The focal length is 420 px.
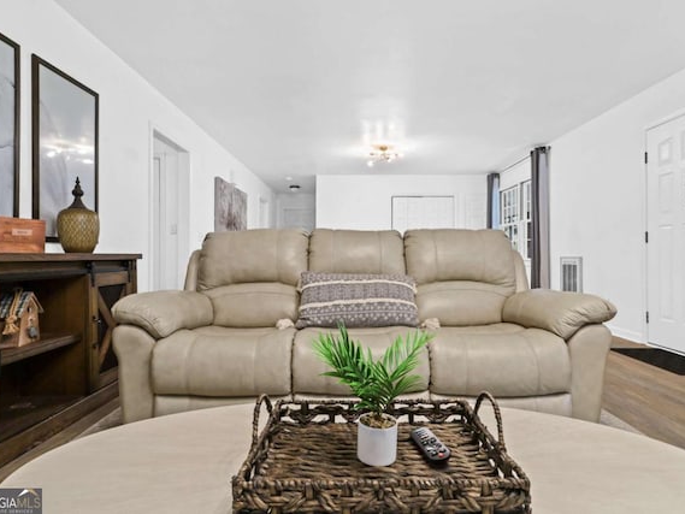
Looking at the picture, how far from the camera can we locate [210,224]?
5640 millimetres

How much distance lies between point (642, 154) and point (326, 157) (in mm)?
4254

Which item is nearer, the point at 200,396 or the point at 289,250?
the point at 200,396

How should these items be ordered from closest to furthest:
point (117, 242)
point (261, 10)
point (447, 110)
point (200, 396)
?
point (200, 396), point (261, 10), point (117, 242), point (447, 110)

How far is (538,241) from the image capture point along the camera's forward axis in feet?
19.7

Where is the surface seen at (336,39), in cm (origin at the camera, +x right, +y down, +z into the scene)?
(-4, -160, 308)

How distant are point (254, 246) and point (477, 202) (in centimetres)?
670

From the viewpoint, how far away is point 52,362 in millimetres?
2407

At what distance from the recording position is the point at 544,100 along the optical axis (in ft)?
14.1

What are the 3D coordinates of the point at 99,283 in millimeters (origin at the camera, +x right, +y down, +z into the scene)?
(-1463, 159, 2546)

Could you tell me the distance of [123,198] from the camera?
11.2 feet

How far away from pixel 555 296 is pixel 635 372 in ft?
5.36

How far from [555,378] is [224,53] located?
3208 mm

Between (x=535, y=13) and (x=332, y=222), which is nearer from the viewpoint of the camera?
(x=535, y=13)

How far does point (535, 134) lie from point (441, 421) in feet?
17.9

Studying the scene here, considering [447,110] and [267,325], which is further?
[447,110]

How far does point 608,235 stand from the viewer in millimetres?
4616

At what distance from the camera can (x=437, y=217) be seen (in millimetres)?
8371

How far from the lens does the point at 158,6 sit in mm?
2688

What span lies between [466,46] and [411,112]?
1.51 metres

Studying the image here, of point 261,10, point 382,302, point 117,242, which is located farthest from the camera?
point 117,242

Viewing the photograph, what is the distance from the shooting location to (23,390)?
2.39 metres

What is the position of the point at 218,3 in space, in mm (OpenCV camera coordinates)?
(-781, -1601, 2652)
